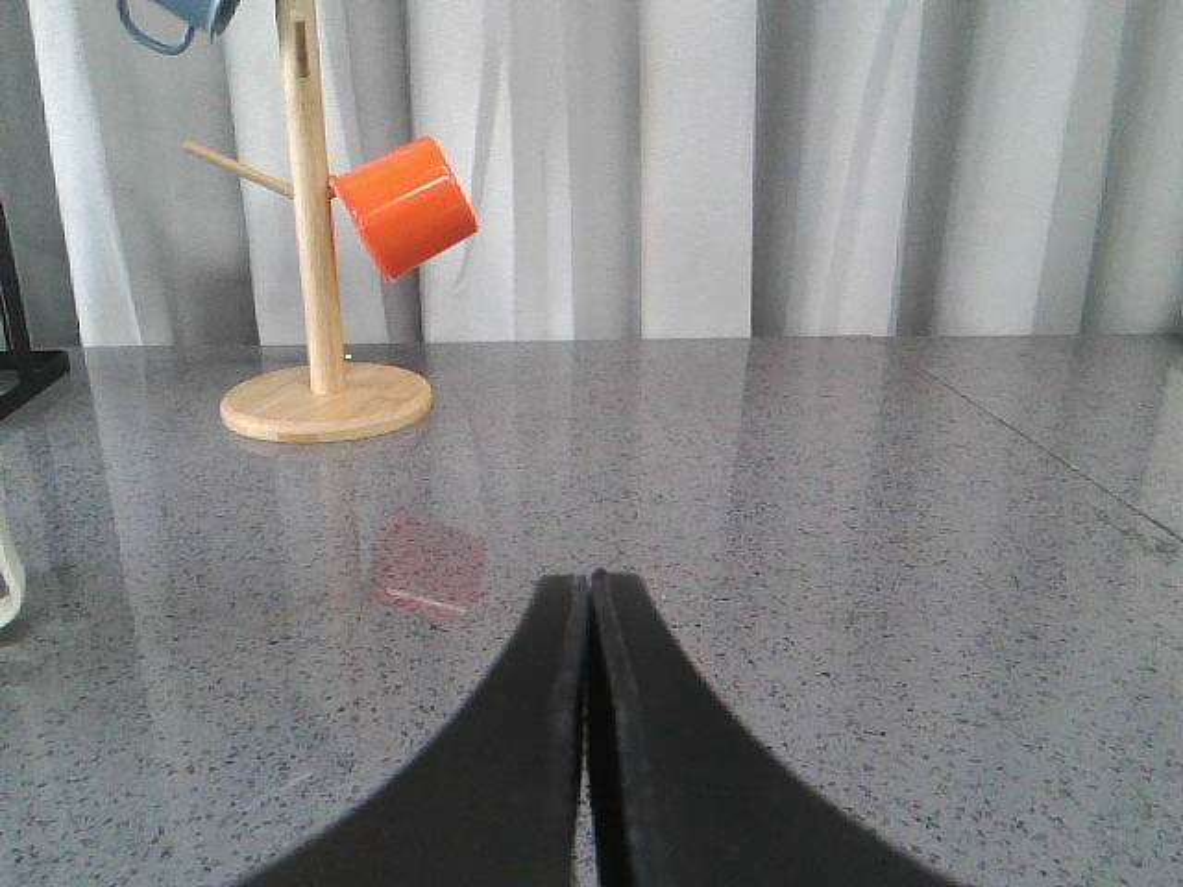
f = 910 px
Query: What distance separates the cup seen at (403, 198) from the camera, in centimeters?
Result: Estimated at 54.9 centimeters.
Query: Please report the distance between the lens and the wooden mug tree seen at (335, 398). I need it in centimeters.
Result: Roughly 59.7 centimeters from the viewpoint.
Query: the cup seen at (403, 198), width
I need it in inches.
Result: Around 2.7 inches, I'd say.
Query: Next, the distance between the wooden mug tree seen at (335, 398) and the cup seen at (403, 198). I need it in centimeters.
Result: Around 13.9 centimeters.
